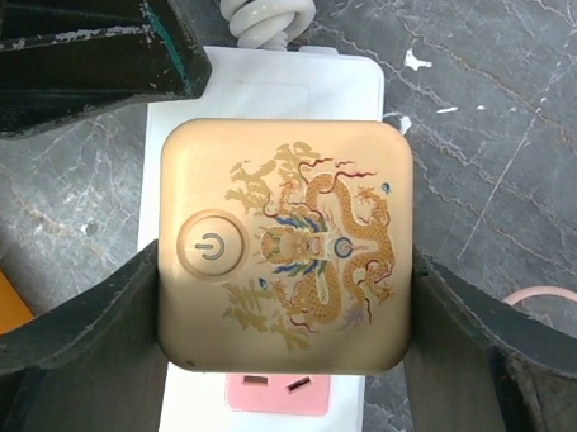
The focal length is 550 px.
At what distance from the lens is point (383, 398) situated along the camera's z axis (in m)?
0.212

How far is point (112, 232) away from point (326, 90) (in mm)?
98

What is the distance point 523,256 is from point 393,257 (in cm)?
11.5

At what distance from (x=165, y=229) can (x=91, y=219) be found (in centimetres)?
10.2

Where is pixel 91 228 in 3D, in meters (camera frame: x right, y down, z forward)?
(-0.075, 0.005, 0.211)

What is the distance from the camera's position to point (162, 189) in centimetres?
12.1

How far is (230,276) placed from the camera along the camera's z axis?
118 millimetres

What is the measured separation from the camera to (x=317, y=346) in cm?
11.8

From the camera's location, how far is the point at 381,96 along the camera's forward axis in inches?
7.05

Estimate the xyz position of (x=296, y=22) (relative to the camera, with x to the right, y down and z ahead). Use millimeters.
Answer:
(3, -69, 191)

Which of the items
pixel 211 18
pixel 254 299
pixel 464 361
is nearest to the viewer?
pixel 464 361

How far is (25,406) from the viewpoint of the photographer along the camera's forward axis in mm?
66

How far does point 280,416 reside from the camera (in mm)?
182

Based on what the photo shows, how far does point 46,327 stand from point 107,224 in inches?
4.97

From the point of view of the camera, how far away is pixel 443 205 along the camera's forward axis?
0.689 feet

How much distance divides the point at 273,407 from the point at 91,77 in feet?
0.380

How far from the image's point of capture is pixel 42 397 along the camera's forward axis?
70 millimetres

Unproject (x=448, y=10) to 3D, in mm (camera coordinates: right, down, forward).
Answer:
(62, -80, 208)

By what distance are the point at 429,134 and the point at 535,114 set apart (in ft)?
0.139

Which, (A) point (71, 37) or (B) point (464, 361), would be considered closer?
(B) point (464, 361)

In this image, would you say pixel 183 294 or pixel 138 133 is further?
pixel 138 133

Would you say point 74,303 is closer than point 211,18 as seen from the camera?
Yes

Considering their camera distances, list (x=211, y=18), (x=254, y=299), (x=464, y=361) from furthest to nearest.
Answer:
(x=211, y=18) > (x=254, y=299) > (x=464, y=361)
